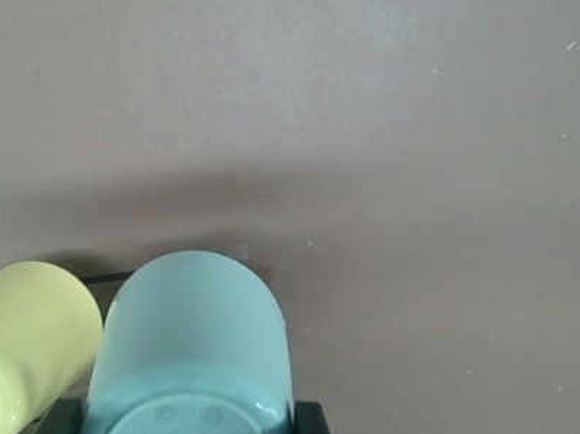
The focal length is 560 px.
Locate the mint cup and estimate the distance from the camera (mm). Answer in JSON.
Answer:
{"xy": [184, 404], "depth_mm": 132}

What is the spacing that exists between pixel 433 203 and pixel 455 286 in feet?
0.204

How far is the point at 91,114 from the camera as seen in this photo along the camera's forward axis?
0.357m

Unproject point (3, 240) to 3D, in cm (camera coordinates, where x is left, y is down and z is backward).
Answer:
(20.0, 1.7, -36.9)

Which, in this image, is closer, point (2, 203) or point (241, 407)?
point (241, 407)

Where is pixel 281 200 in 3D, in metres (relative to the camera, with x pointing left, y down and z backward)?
(0.007, -0.011, -0.379)

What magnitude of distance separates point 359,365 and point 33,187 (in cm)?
26.1

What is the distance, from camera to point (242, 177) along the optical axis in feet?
1.227

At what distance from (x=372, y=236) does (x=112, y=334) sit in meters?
0.250

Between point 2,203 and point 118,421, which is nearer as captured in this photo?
point 118,421

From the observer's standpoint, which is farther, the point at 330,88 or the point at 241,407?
the point at 330,88

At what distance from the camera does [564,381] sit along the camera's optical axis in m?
0.423

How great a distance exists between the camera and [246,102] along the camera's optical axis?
0.365 meters

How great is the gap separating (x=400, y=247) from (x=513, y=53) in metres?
0.144

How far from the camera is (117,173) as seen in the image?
36.6cm

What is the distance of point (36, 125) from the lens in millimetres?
356

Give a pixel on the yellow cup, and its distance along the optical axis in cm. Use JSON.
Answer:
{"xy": [2, 355], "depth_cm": 22.6}

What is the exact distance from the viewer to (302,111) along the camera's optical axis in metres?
0.369

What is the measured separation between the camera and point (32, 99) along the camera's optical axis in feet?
1.155
